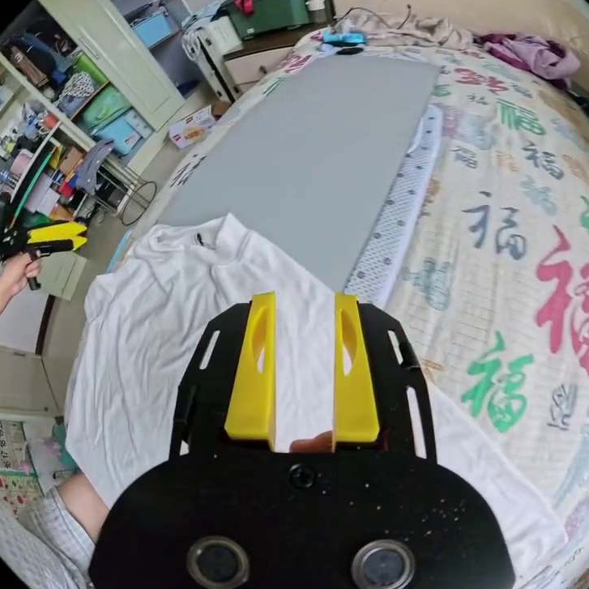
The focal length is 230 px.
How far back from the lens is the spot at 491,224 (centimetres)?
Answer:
24.7 cm
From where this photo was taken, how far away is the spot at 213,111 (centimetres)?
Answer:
138.7 cm
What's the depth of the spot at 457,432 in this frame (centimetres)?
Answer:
18.7 cm
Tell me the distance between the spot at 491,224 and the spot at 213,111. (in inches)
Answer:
77.8 in
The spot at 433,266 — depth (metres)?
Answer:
0.257 m
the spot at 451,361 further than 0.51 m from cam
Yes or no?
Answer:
No
